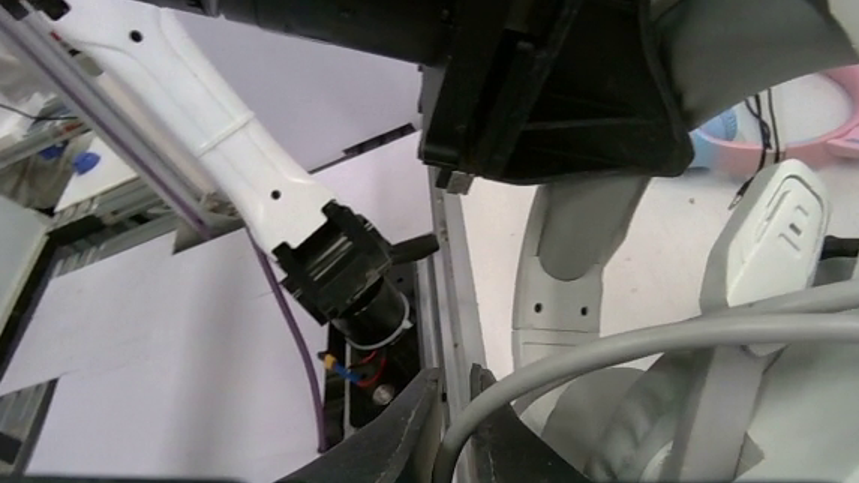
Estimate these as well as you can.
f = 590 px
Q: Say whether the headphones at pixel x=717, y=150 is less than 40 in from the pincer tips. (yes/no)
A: Yes
